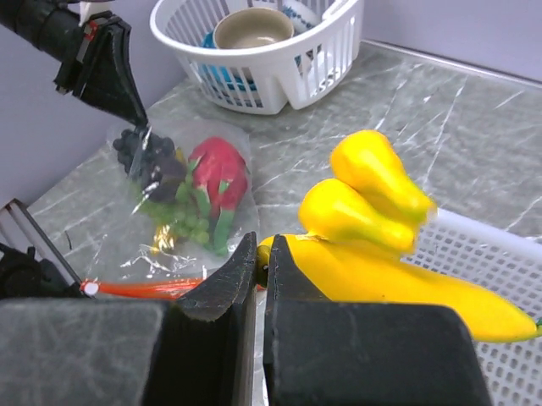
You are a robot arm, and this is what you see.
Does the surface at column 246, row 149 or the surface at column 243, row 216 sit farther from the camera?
The surface at column 246, row 149.
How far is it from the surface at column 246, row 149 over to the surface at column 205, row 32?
36.9 cm.
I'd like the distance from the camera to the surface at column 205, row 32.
78.6 cm.
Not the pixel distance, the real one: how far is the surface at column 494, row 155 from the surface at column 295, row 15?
44.7 cm.
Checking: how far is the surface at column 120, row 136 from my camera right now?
47.4 cm.
